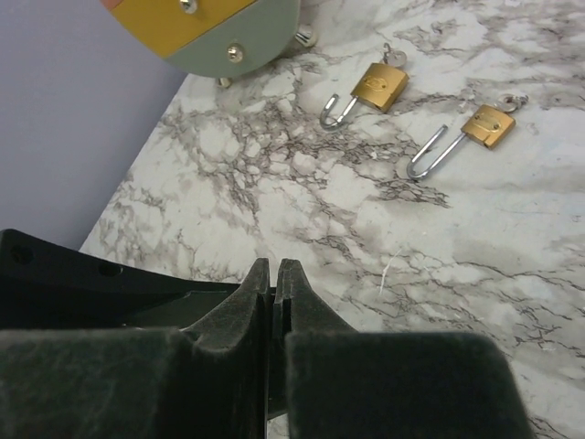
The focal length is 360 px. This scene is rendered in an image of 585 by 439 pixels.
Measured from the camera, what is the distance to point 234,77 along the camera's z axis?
553mm

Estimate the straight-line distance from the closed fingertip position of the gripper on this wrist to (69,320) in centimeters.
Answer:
9.6

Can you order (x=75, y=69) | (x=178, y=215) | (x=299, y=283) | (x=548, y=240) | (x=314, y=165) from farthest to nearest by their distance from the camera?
(x=75, y=69) → (x=178, y=215) → (x=314, y=165) → (x=548, y=240) → (x=299, y=283)

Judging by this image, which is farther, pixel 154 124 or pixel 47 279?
pixel 154 124

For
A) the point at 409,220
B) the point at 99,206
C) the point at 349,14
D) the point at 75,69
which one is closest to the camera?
the point at 409,220

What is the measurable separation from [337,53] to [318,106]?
0.07 meters

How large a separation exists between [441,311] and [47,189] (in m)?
0.65

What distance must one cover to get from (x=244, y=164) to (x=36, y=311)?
1.091ft

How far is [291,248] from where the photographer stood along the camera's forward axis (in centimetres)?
36.0

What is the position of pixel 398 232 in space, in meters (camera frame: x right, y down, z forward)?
(0.087, 0.010, 0.300)

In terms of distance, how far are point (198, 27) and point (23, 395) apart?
484 mm

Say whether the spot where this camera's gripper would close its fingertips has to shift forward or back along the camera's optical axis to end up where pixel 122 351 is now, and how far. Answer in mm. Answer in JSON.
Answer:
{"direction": "back", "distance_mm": 116}

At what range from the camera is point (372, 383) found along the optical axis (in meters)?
0.03

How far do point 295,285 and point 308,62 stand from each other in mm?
415

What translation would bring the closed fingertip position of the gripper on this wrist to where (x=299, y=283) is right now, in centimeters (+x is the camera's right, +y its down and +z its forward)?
(0.8, 0.1, -3.6)

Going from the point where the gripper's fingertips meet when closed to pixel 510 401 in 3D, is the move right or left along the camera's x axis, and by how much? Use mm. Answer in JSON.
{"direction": "right", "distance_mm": 26}

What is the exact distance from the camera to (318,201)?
0.36 meters

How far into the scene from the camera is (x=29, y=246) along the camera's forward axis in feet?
0.45

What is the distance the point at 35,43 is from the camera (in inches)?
20.98

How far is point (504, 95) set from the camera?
281mm

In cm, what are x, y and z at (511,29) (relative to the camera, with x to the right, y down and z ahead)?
(18.9, -16.7, 31.0)

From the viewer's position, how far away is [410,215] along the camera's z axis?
29.9 cm

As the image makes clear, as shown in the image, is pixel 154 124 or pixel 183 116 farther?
pixel 154 124

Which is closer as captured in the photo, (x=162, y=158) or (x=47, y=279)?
(x=47, y=279)

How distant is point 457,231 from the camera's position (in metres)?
0.27

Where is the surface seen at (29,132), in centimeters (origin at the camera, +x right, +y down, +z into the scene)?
(-42.3, -14.2, 56.8)

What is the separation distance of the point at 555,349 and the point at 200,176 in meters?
0.43
